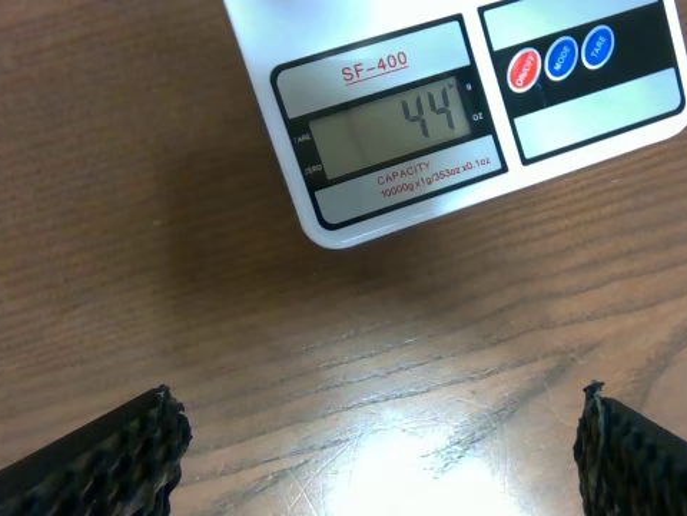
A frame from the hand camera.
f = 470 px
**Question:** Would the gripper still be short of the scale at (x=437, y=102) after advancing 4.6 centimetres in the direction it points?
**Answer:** yes

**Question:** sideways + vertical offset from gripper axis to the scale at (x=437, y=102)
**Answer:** right by 1.8 centimetres, up by 5.1 centimetres

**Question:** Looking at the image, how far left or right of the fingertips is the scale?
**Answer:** right by 1.8 centimetres

